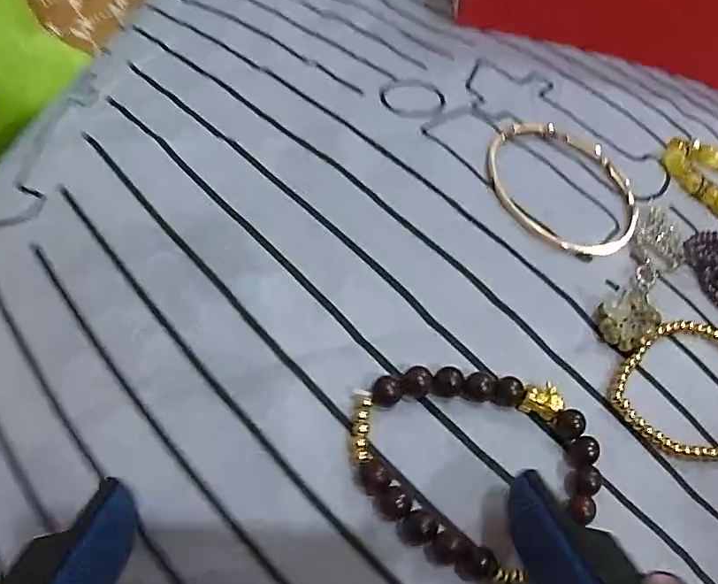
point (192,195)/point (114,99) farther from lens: Point (114,99).
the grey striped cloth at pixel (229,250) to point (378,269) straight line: 44 mm.
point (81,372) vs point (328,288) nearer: Point (81,372).
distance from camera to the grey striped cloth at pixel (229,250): 157 mm.
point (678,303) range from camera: 160 mm.
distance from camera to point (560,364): 144 mm.
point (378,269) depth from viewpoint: 156 mm.
